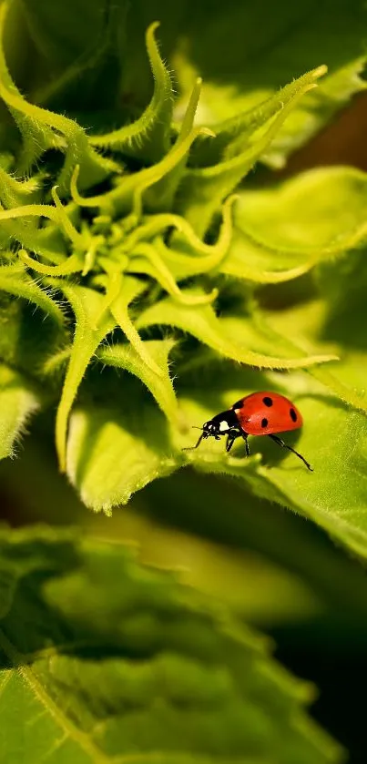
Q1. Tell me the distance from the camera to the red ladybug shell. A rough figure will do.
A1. roughly 6 inches

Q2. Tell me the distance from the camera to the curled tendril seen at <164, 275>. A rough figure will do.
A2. roughly 6 inches

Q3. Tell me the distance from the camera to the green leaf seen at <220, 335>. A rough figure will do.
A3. roughly 6 inches

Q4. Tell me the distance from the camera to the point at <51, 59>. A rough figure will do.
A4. roughly 6 inches

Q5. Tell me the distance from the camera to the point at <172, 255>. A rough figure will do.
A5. roughly 6 inches

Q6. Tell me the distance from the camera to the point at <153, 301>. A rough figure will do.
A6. roughly 6 inches

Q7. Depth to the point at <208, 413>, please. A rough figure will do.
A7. roughly 6 inches

